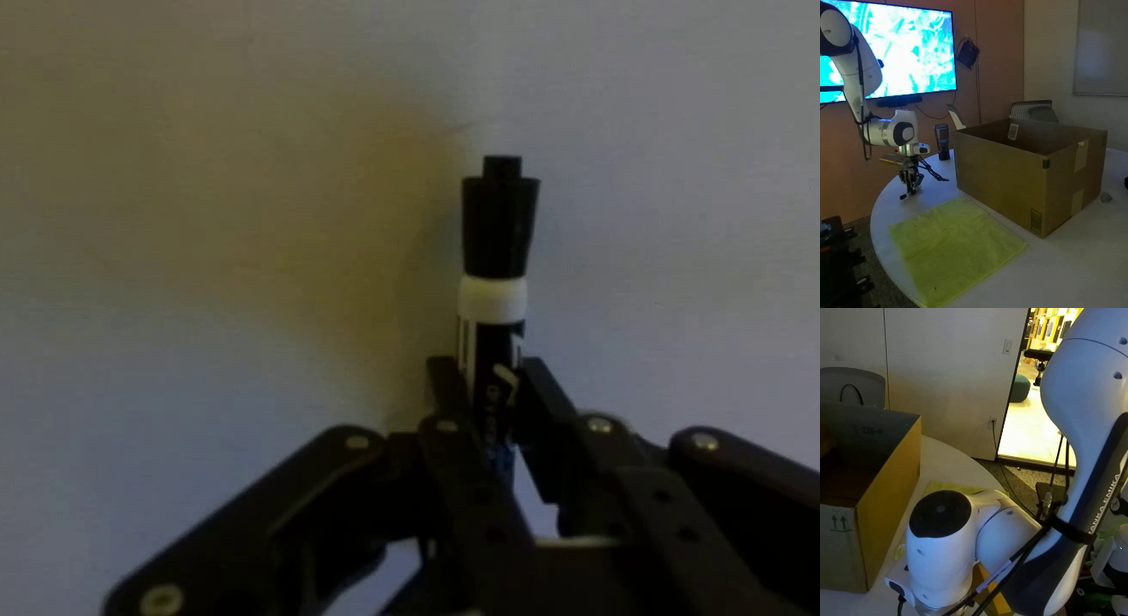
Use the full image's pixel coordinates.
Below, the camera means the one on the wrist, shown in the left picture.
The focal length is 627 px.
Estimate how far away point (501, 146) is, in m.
0.16
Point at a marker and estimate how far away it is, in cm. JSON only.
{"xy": [494, 301], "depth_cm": 14.9}
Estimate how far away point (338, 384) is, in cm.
17.9
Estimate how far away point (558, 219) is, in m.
0.17
